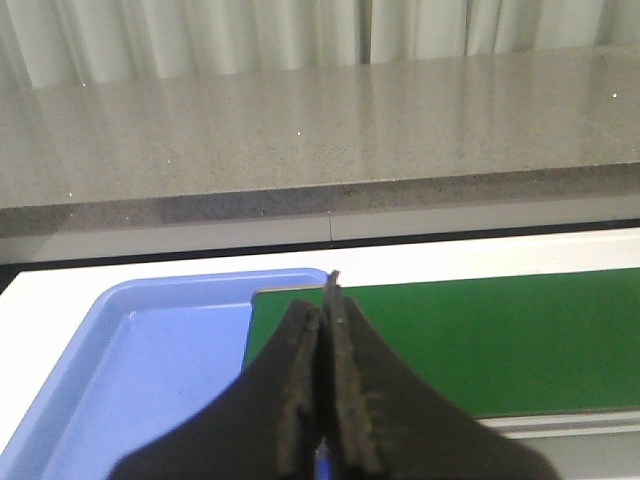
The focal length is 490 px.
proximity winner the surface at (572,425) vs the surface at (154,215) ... surface at (572,425)
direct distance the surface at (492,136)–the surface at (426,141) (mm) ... 90
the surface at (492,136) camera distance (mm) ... 688
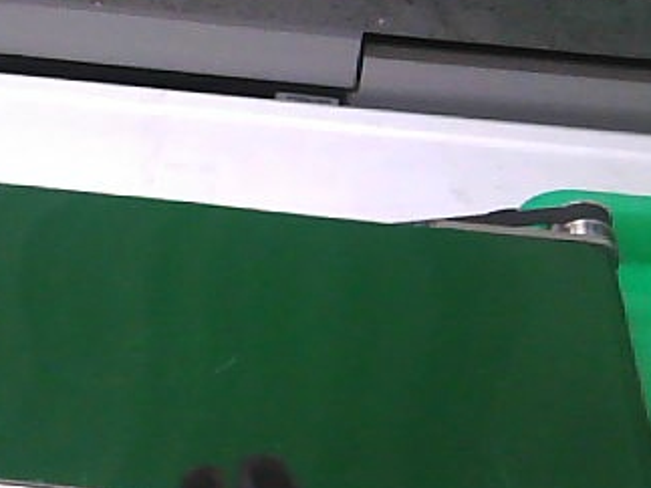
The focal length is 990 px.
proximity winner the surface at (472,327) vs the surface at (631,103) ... surface at (472,327)
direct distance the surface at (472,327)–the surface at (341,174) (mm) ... 187
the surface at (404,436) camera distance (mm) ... 356
